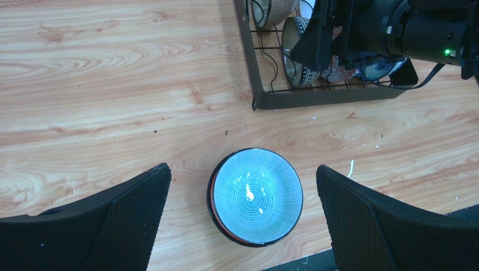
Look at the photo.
For the bowl at (255, 190), the width is 12 cm.
